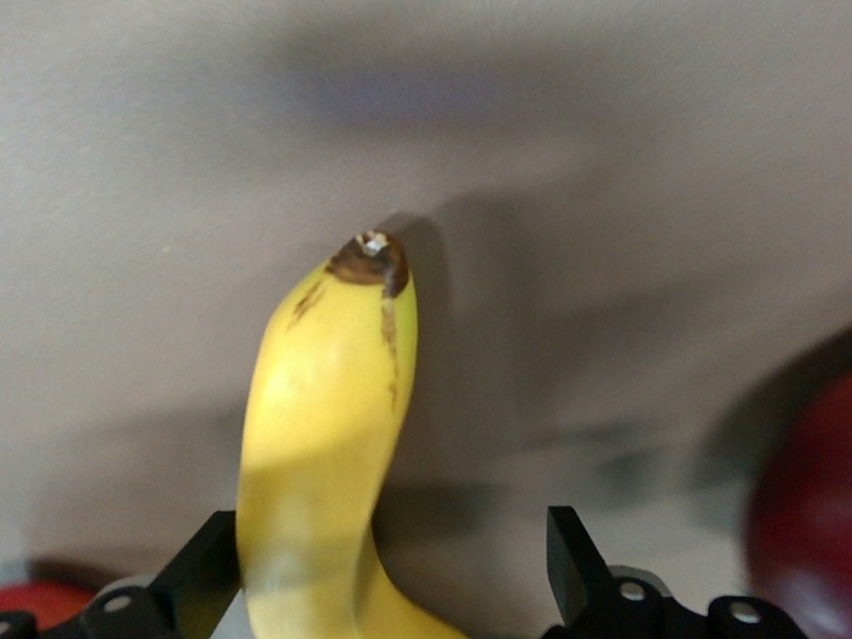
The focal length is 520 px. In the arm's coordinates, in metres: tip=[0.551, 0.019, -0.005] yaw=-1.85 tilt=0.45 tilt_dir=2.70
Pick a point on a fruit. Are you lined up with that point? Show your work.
Fruit: pixel (333, 380)
Spot straight below the gripper: (399, 509)
Error right in the picture ≈ -0.005 m
Error up in the picture ≈ 0.076 m
Picture right, in the arm's axes = (cos(yaw), sin(yaw)) = (cos(-1.85), sin(-1.85)) = (-0.276, -0.961)
Picture up, in the arm's axes = (-sin(yaw), cos(yaw)) = (0.961, -0.276)
Move = error right × picture right + error up × picture up = -0.005 × (-0.276, -0.961) + 0.076 × (0.961, -0.276) = (0.074, -0.016) m
New position = tip + move = (0.551, 0.019) + (0.074, -0.016) = (0.625, 0.003) m
Distance to move = √(0.074² + (-0.016)²) = 0.076 m
Lined up (within 0.02 m)? 0.076 ≥ 0.02, so no
